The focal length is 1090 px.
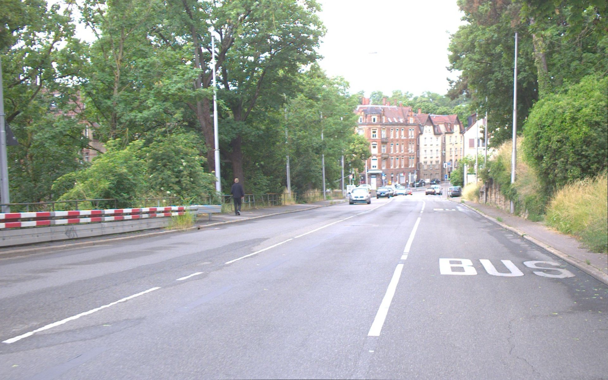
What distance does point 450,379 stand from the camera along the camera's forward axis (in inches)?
338

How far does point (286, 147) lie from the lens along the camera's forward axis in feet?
247

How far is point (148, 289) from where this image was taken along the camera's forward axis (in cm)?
1515

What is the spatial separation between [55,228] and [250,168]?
40751 millimetres

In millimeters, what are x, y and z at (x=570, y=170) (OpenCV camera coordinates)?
(9938, -567, 40113)

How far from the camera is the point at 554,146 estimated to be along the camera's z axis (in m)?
40.8

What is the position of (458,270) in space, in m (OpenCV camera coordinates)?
(2.76, 1.48, 19.13)

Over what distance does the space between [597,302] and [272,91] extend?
51.1 m

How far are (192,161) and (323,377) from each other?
129 feet

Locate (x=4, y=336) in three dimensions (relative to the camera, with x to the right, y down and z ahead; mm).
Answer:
(-2821, 1419, 10290)

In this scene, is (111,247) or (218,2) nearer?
(111,247)

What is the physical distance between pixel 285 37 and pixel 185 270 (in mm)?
45766

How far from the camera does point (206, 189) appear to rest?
4801cm

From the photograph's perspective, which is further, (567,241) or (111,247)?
(567,241)

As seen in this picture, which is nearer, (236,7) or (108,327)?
(108,327)

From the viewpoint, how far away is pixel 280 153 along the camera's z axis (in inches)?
2858

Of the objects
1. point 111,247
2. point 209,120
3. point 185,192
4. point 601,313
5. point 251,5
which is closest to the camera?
point 601,313

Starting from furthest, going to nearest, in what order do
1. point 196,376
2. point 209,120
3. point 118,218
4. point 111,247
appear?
point 209,120 → point 118,218 → point 111,247 → point 196,376

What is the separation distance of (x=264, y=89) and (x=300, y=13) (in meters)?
5.75

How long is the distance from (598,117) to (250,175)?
2997 cm

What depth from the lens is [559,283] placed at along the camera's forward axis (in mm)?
17252

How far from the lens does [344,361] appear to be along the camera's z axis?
933 cm

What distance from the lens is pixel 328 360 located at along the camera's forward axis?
367 inches
